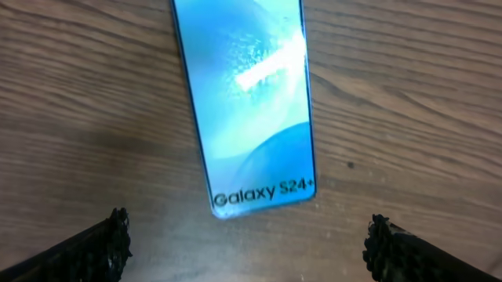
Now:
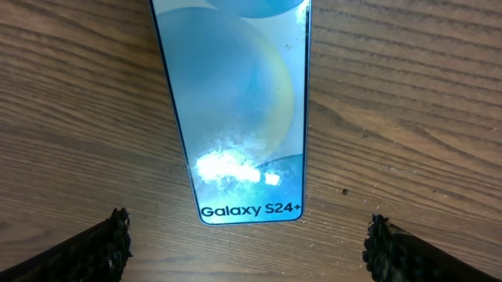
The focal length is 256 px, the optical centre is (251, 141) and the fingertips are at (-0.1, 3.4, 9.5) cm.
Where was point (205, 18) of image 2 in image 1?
out of view
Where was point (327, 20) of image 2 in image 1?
[313, 1]
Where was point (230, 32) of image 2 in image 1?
[236, 8]
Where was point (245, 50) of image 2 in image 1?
[249, 23]
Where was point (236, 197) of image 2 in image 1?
[249, 178]
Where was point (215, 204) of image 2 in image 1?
[228, 190]
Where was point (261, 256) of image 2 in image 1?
[277, 258]
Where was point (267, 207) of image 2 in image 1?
[281, 187]
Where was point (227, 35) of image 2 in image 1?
[234, 11]
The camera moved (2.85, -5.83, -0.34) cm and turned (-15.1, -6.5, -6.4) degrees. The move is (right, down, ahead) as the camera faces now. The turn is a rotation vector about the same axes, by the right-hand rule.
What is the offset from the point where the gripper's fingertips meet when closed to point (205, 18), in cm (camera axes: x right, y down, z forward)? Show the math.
Same point in image 1: out of view, so can't triangulate
Estimated depth ~ 12.1 cm
Right of the camera = (x - centre x) * depth / focal length = (205 - 251) * 12.1 / 256 = -2.2 cm
Down from the camera = (y - centre y) * depth / focal length = (18 - 141) * 12.1 / 256 = -5.8 cm
From the fingertips = (right, down, depth) - fingertips = (-2.2, -5.8, 12.1) - (-0.1, 3.4, 9.5) = (-2.1, -9.2, 2.6) cm
Would the fingertips close on that exact spot? no
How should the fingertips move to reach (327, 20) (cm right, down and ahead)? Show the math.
Same point in image 1: (313, 1)
Lens distortion: small
With the camera's turn undone = (313, 1) rotated by (15.1, 6.5, 6.4) degrees = (386, -101)
Shift in y = -101 - 20 = -121 px
Pixels from centre = -101 - 141 = -242 px
Depth = (focal length * move down - pixels from centre * move ahead) / shift = (256 * (-5.83) - (-242) * (-0.34)) / (-121) = (-1492.48 - 82.28) / (-121) = -1574.76 / (-121) = 13.0 cm
Right of the camera = (x - centre x) * depth / focal length = (327 - 251) * 13.0 / 256 = 3.9 cm
Down from the camera = (y - centre y) * depth / focal length = (20 - 141) * 13.0 / 256 = -6.1 cm
From the fingertips = (right, down, depth) - fingertips = (3.9, -6.1, 13.0) - (-0.1, 3.4, 9.5) = (4.0, -9.5, 3.5) cm
Would the fingertips close on that exact spot? no
